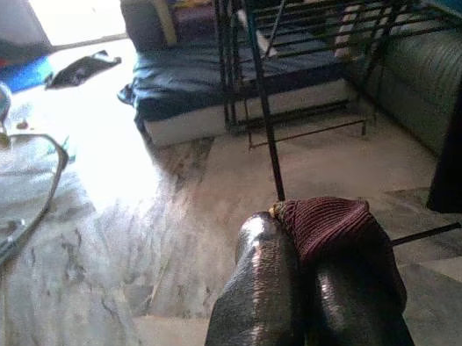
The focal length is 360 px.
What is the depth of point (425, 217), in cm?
102.8
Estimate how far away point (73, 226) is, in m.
1.093
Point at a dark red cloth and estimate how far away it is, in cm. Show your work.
Location: (323, 226)
Opposite edges: (272, 208), (393, 258)
Span in pixels = sqrt((393 - 272)**2 + (258 - 208)**2) = 131 px
Actual span ~ 2.8 cm
Depth = focal length * actual span / span in pixels = 360 * 2.8 / 131 = 7.7 cm
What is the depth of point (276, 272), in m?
0.065
